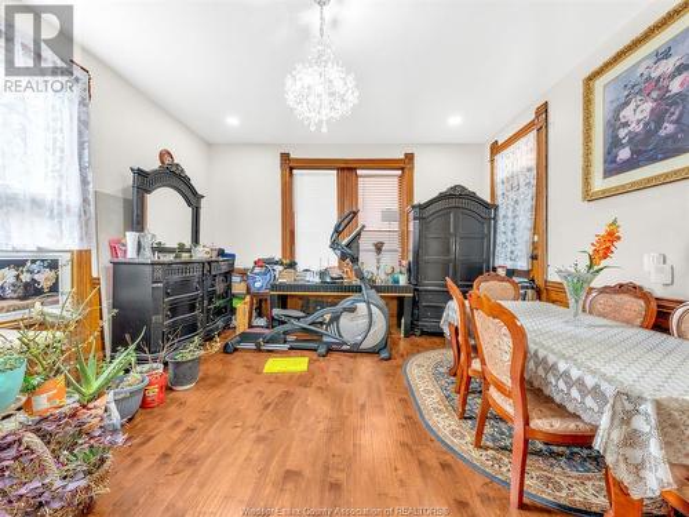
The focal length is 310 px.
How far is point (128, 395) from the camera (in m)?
1.96
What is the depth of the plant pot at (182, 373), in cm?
245.5
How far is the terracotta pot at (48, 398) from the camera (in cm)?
152.5
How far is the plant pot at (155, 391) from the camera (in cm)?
218.8
